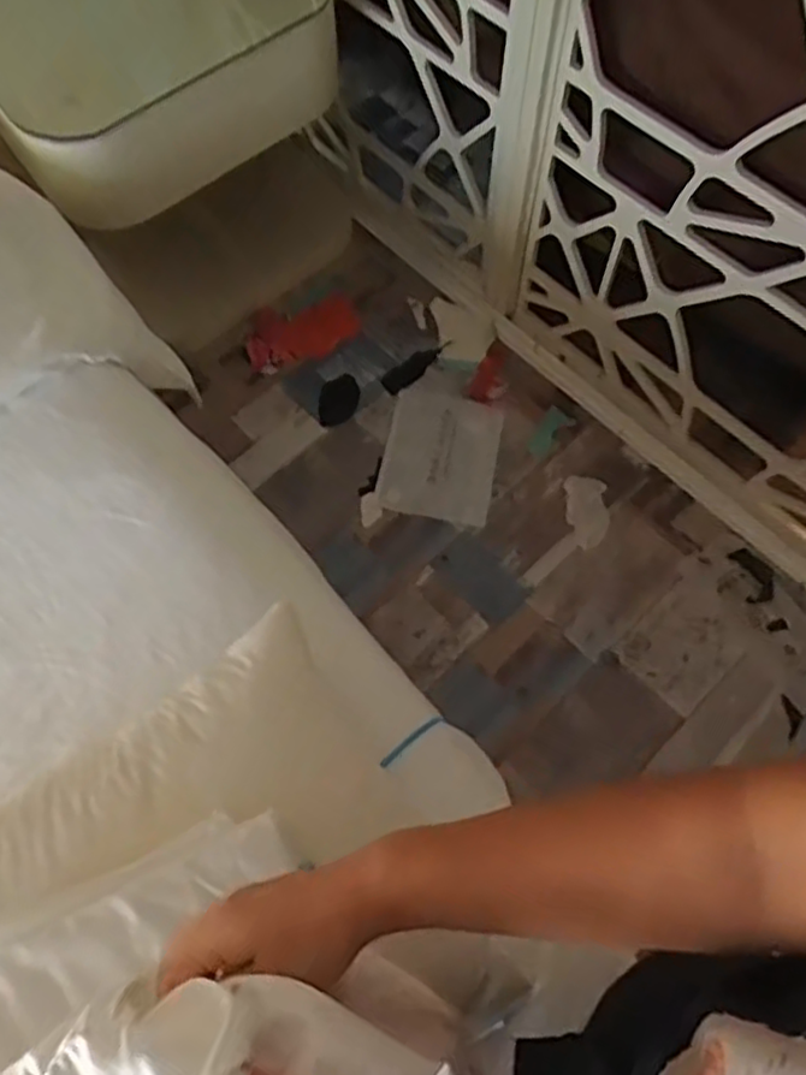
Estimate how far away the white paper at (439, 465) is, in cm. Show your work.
Opposite edges: (455, 395), (428, 518)
Real size ≈ 24.2 cm
Apparent size = √((455 − 428)² + (518 − 395)²) = 126 px
Focal length ≈ 790 px
Distance from the camera = focal length × real size ÷ apparent size = 790 × 24.2 ÷ 126 = 151.7 cm
